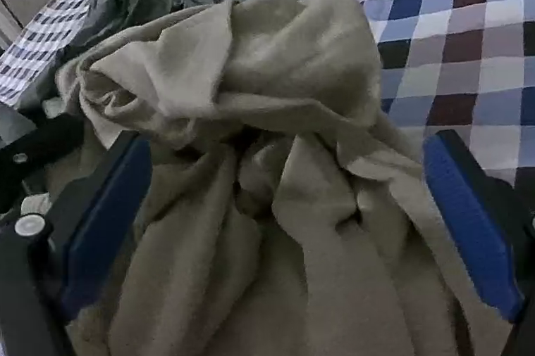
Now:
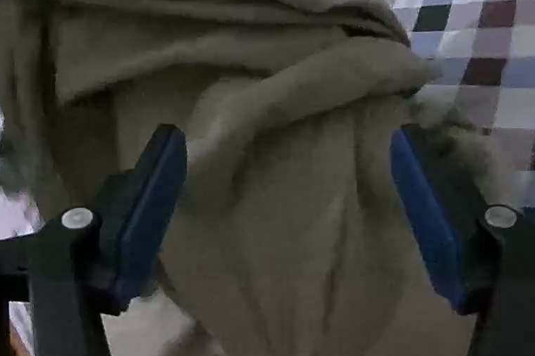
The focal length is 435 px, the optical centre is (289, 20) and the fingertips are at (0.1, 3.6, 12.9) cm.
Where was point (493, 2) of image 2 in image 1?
[457, 34]
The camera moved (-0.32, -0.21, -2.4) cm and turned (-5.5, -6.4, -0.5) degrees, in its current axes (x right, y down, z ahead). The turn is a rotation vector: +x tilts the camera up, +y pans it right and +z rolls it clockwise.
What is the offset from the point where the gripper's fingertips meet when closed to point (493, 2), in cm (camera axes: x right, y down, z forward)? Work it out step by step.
Match in image 1: (457, 34)
Lens distortion: too large to triangulate
Depth ≈ 26.1 cm
Right of the camera ≈ 13.3 cm
Down from the camera ≈ -1.2 cm
Offset = (right, down, depth) − fingertips = (13.3, -1.2, 26.1) − (0.1, 3.6, 12.9) = (13.2, -4.8, 13.2) cm
Between the fingers? no
